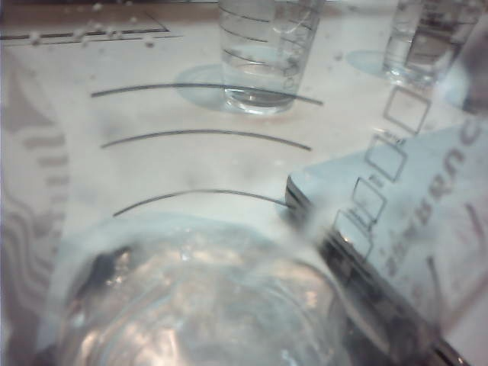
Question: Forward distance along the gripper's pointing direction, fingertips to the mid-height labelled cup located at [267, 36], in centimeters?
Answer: 18.6 centimeters

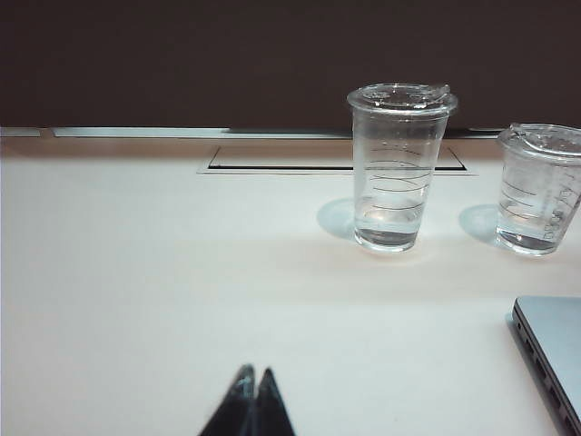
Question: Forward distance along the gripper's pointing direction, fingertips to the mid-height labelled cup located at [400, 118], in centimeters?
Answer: 26.8 centimeters

